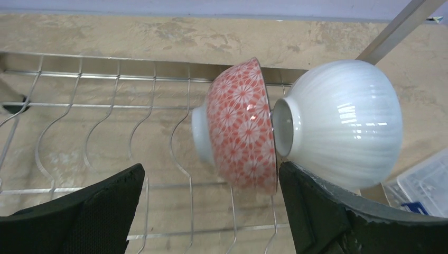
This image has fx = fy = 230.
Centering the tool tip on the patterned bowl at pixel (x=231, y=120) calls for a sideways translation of 10 mm right.
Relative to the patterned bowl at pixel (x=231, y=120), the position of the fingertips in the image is lower.
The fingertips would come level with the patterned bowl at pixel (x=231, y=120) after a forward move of 23 mm.
